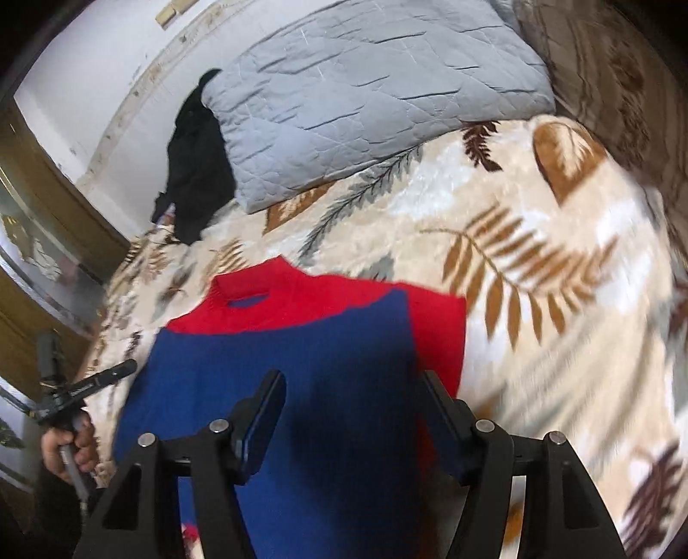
* **sensor-to-pixel (384, 351) distance:** 17.4 cm
* **depth of pixel (496, 212):** 21.0 cm
* **how much farther pixel (167, 281) is than pixel (231, 124):** 13.0 cm
* **pixel (379, 249) → pixel (247, 93) length:** 37.2 cm
* **camera depth of pixel (379, 249):** 25.5 cm
* **distance from camera to pixel (250, 164):** 35.2 cm
